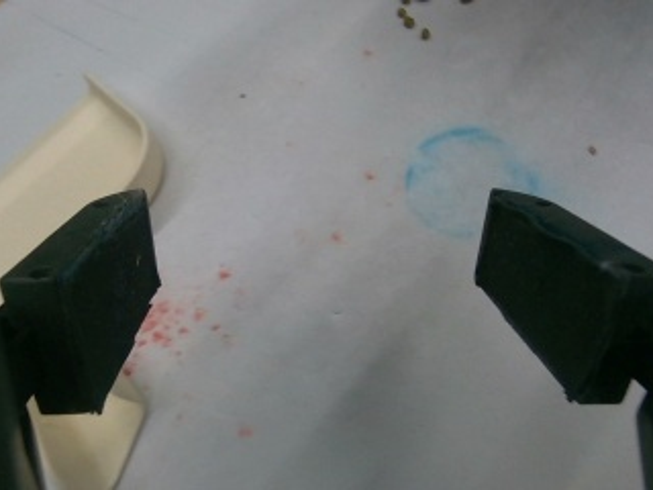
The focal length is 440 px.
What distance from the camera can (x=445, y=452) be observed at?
12.7cm

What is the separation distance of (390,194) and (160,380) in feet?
0.358

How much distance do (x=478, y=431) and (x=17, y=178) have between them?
243 mm

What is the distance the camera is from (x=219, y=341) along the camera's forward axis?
15.7 cm

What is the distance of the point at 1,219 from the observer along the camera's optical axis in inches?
8.24

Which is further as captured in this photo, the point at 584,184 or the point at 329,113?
the point at 329,113

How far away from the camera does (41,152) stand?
0.225 m

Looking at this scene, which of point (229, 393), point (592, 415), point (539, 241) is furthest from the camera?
point (229, 393)

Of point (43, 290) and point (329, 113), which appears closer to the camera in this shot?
point (43, 290)

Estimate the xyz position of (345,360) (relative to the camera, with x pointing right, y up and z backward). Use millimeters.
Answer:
(6, -38, -145)

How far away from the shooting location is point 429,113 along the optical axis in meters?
0.186

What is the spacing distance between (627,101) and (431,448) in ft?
0.467

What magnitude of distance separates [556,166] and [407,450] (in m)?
0.110

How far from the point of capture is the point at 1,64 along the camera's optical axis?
286 mm

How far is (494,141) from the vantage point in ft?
0.566

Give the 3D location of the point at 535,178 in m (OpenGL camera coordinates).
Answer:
(0.074, 0.024, -0.162)

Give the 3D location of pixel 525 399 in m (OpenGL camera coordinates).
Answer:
(0.056, -0.044, -0.130)

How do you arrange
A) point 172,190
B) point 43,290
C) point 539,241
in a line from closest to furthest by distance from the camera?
point 43,290 → point 539,241 → point 172,190

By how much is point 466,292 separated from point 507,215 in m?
0.056

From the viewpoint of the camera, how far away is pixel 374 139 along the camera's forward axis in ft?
0.607

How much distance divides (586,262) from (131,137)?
0.658 feet

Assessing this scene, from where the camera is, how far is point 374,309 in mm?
151

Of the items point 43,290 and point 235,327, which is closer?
point 43,290
